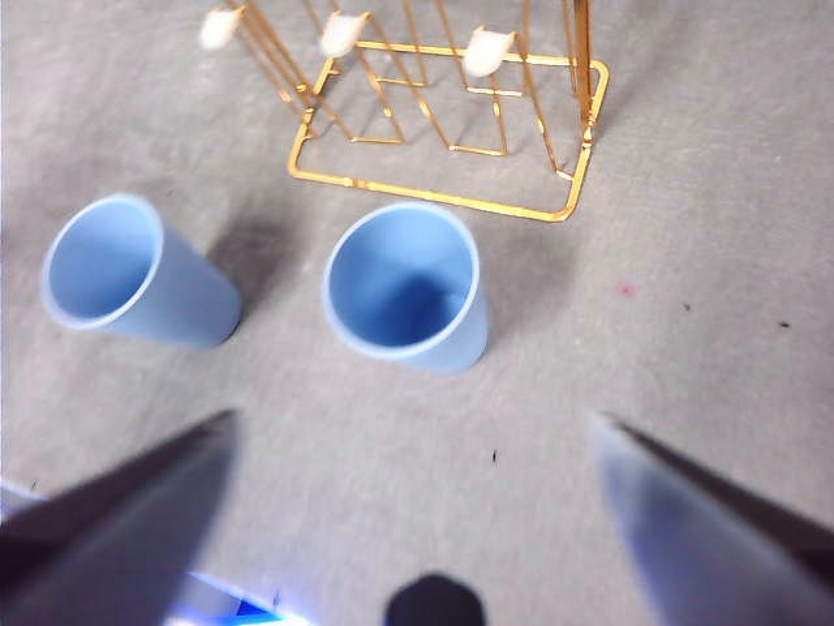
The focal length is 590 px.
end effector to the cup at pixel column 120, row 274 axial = 273 millimetres.
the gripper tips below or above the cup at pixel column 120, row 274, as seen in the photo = Below.
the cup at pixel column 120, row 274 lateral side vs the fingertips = Left.
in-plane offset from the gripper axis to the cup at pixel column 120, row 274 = Left by 210 millimetres, then down by 51 millimetres.
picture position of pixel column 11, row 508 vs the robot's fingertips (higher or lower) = Lower.
